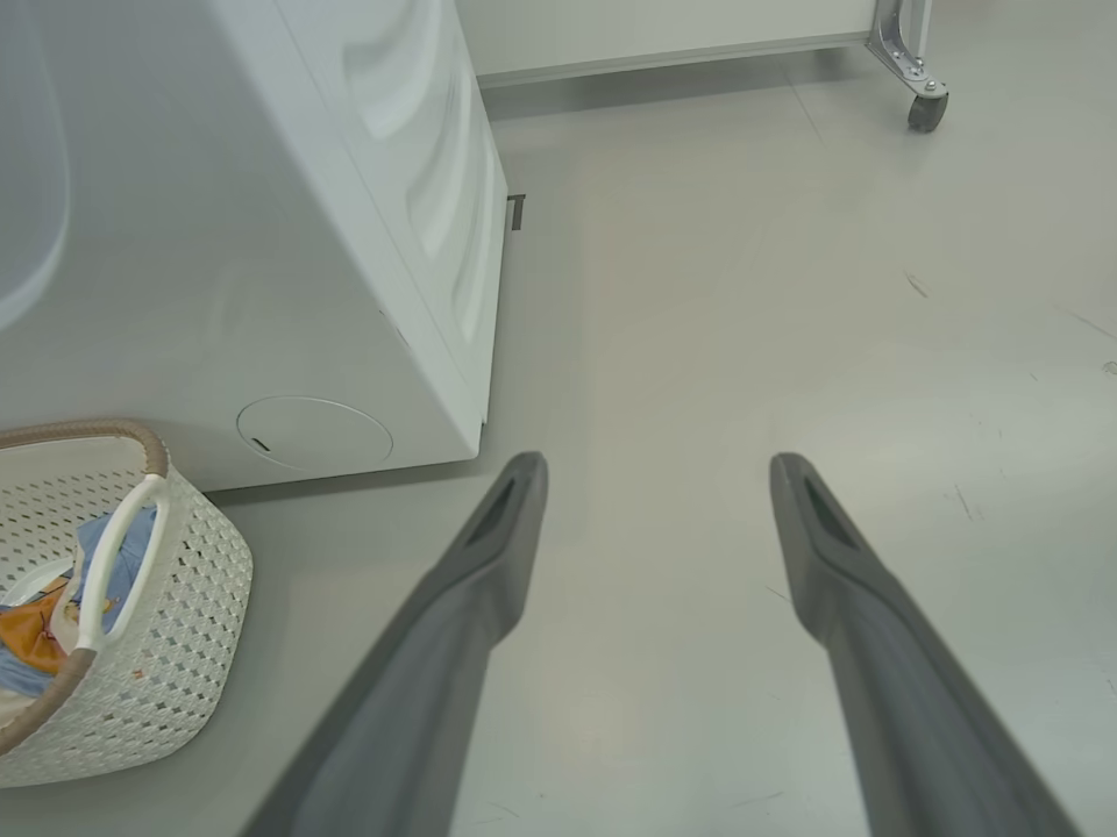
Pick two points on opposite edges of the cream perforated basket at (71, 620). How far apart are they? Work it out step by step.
True span ≈ 23.2 cm
Opposite edges: (71, 423), (71, 778)
Apparent span = 778 − 423 = 355 px
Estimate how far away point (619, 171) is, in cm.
79.1
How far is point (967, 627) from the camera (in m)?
0.392
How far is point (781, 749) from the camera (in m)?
0.360
